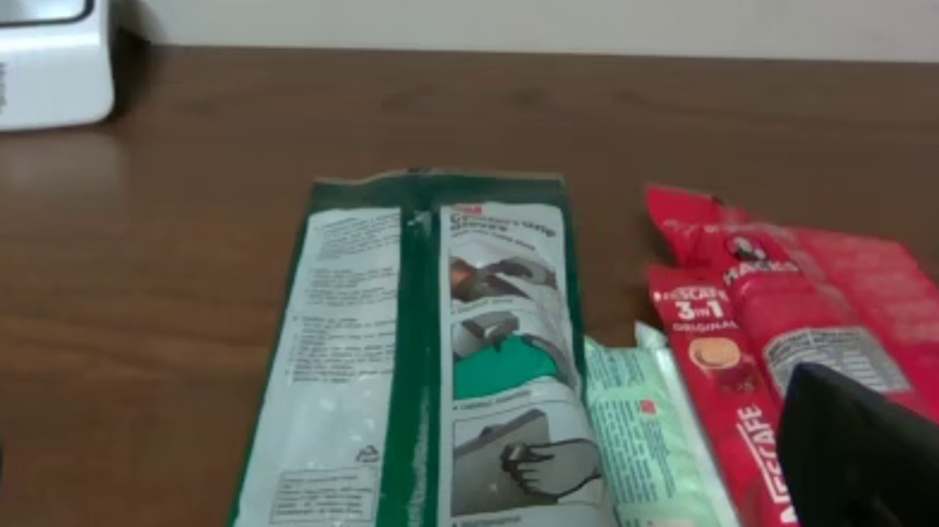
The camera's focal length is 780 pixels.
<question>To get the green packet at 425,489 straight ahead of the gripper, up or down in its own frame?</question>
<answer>The gripper should go down.</answer>
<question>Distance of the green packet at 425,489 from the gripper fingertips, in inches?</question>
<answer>About 6.8 inches.</answer>
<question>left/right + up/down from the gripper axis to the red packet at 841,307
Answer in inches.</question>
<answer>Shift 7.4 inches to the right and 4.4 inches down.</answer>
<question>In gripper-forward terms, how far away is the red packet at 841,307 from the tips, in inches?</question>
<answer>7.5 inches forward.</answer>
